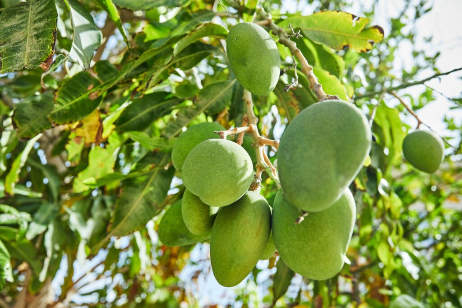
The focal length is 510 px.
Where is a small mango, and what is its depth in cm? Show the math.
Pixel: (239, 238)
Endpoints: (222, 284), (255, 193)
Span in pixels = √((255 − 222)² + (284 − 193)²) = 97 px
Physical span ≈ 9.5 cm
Distance from the camera = focal length × physical span / span in pixels = 510 × 9.5 / 97 = 49.9 cm
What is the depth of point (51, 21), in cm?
53.1
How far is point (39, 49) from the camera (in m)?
0.517
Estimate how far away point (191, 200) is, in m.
0.518
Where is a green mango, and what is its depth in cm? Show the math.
Pixel: (322, 154)
Endpoints: (294, 206), (349, 103)
Span in pixels = √((349 − 294)² + (206 − 103)²) = 117 px
Physical span ≈ 9.4 cm
Distance from the camera = focal length × physical span / span in pixels = 510 × 9.4 / 117 = 41.0 cm
